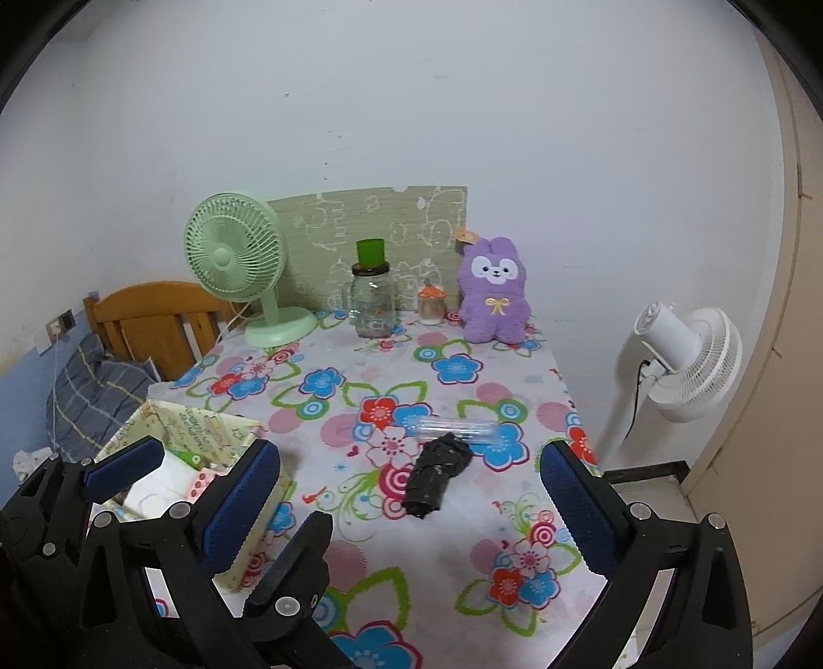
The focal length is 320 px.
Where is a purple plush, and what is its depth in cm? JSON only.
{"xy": [495, 310], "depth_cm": 56.7}
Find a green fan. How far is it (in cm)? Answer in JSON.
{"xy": [235, 245], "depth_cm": 46.5}
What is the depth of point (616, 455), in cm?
94.5
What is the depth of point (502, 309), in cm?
56.6
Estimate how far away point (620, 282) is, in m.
0.635
